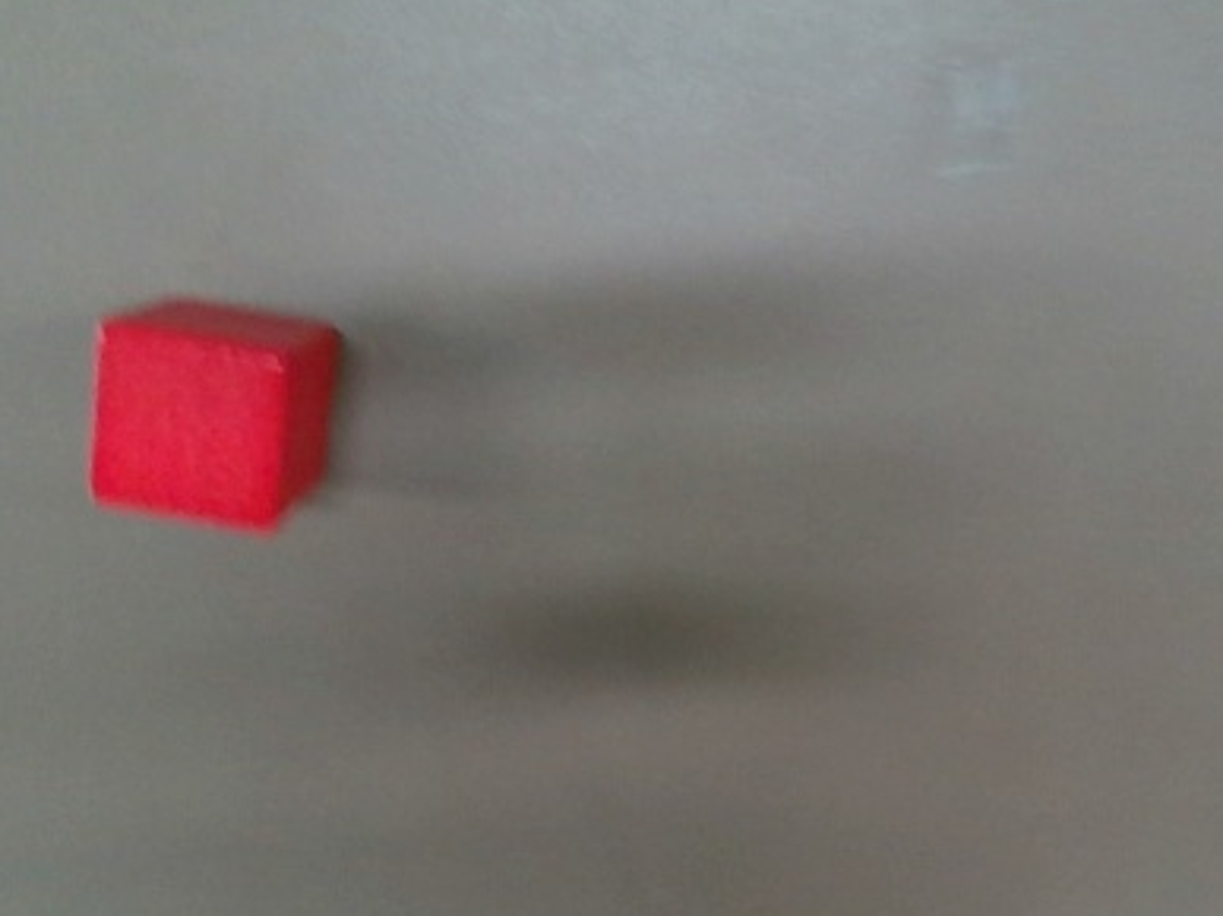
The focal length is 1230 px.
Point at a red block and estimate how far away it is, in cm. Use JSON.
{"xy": [216, 393], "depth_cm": 32.1}
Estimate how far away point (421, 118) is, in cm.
34.7
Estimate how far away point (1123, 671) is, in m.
0.40
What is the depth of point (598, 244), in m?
0.36
